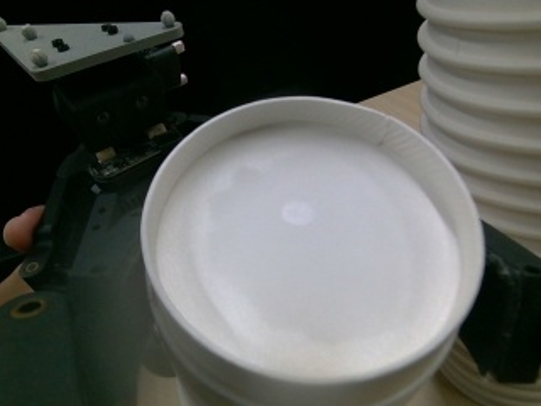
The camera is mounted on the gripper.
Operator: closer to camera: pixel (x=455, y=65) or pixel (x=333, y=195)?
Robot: Pixel (x=333, y=195)
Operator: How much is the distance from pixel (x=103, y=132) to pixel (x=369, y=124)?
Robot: Roughly 12.8 centimetres
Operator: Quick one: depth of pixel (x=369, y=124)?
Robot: Roughly 9.0 centimetres
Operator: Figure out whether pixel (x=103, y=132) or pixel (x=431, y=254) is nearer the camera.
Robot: Pixel (x=431, y=254)
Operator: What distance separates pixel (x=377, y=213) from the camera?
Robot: Roughly 8.3 centimetres
